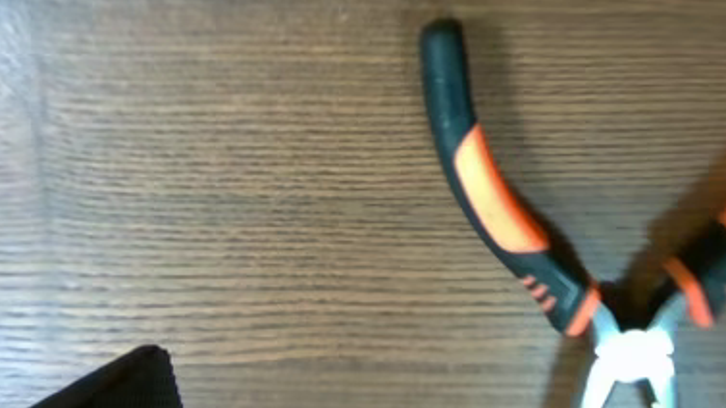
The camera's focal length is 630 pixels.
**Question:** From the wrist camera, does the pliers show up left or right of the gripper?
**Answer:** Looks like right.

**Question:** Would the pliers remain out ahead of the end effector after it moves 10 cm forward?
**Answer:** No

